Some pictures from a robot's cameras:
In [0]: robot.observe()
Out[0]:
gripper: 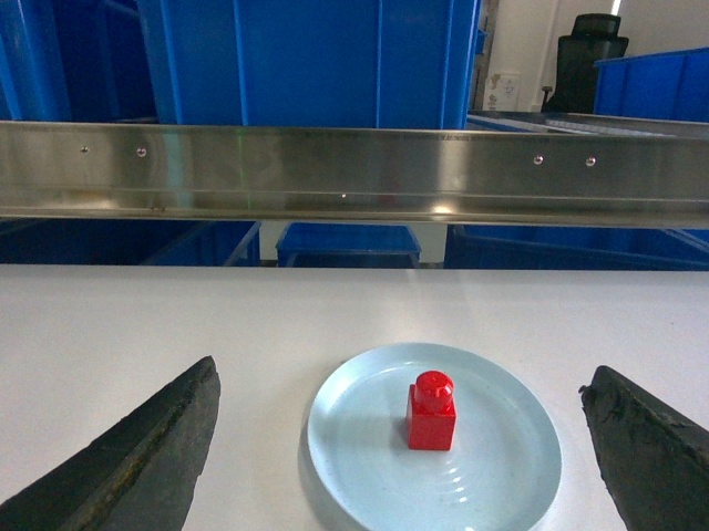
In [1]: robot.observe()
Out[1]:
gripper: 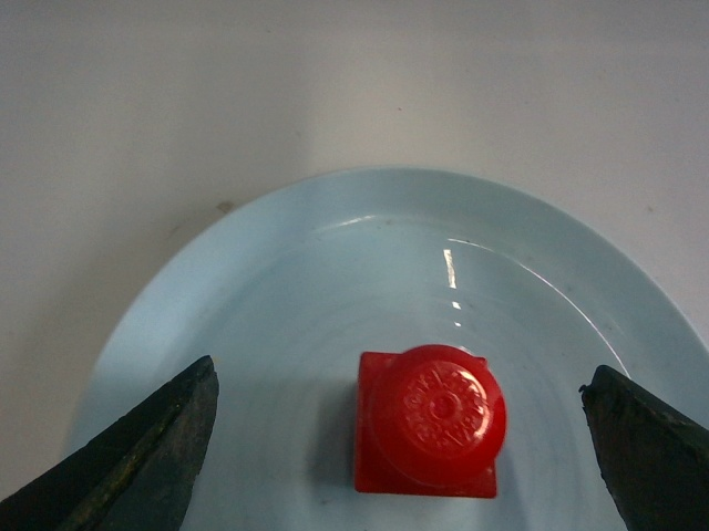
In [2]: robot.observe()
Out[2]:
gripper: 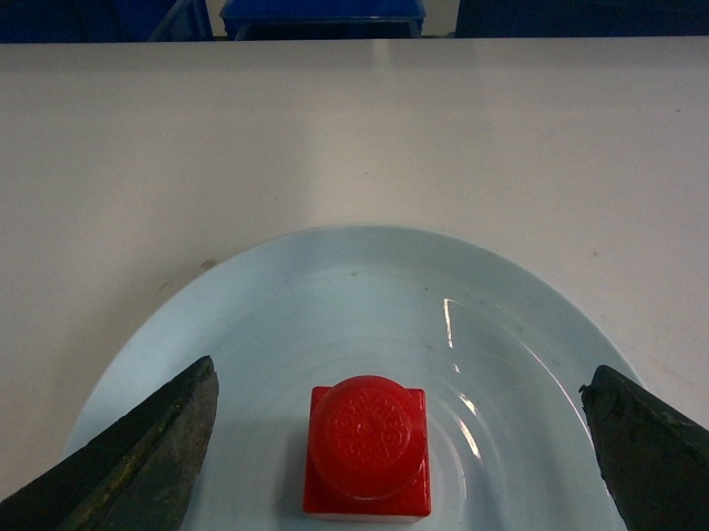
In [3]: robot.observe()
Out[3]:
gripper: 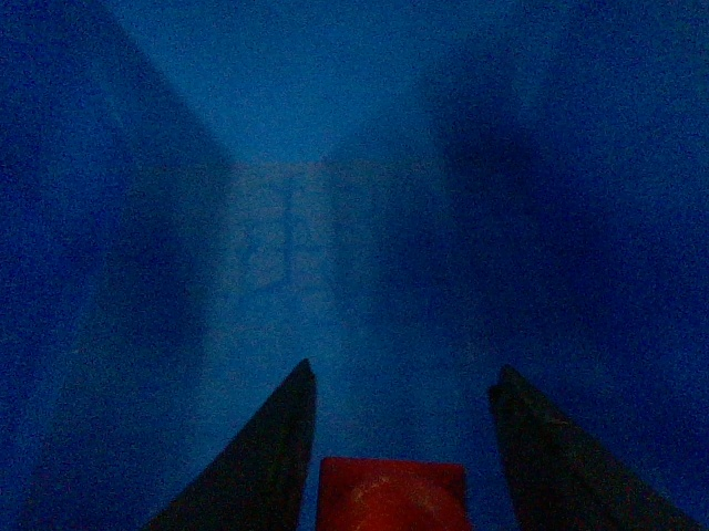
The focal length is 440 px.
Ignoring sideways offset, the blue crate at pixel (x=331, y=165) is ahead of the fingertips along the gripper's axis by 11 in.
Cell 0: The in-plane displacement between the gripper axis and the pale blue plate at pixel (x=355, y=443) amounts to 1 in left and 8 in down.
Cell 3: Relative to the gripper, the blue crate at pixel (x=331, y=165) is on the left.
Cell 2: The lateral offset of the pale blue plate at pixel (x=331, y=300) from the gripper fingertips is 1 in left.
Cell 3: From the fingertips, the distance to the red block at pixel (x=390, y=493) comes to 1 in.
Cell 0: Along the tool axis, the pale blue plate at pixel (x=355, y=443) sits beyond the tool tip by 6 in.
